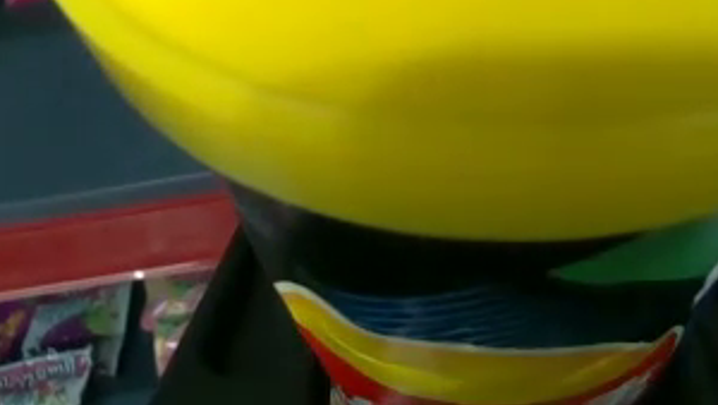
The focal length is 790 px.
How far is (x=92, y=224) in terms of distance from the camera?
0.383 meters

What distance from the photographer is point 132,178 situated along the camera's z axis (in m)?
0.391

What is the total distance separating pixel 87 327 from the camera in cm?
81.5

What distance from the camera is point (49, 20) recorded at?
48.6 centimetres

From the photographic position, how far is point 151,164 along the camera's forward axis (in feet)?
1.293

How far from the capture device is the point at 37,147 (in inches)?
16.38

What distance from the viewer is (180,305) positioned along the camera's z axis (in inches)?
30.96

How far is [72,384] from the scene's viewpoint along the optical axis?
2.484ft

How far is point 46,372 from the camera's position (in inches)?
30.08
